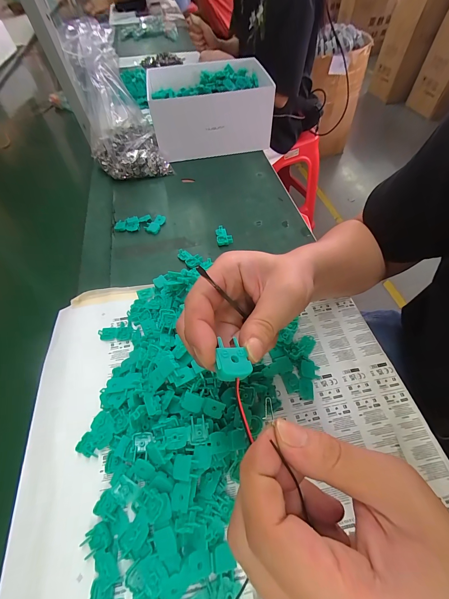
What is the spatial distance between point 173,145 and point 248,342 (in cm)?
55.8

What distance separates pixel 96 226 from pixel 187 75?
17.90 inches

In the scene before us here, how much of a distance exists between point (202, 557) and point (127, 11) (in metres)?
2.254

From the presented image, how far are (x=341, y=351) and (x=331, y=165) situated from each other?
186.0 cm

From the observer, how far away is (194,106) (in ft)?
1.630

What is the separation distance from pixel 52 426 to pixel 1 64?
1.445m

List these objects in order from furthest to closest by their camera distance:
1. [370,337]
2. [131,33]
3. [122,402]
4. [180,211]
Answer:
1. [131,33]
2. [180,211]
3. [370,337]
4. [122,402]

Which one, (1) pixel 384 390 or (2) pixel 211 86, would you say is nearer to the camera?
(1) pixel 384 390

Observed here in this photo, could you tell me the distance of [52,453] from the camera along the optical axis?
28.4 centimetres

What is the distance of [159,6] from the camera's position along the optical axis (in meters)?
1.530

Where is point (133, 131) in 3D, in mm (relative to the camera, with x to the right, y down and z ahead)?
(-198, -365, 559)

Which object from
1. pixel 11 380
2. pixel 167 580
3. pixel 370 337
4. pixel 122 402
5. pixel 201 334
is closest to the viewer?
pixel 201 334

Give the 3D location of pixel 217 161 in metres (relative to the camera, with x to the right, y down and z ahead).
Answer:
(-0.017, -0.320, 0.597)

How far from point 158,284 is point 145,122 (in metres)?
0.440

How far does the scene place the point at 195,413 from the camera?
0.259 meters

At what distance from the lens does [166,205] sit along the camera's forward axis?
1.645 ft

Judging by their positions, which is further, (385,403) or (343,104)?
(343,104)

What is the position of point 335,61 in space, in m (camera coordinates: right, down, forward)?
(0.596, -1.281, 1.388)

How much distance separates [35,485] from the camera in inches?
10.62

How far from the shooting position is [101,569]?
0.703 ft

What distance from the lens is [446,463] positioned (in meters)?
0.258

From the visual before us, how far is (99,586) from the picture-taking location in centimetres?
21.4

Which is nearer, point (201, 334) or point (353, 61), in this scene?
point (201, 334)
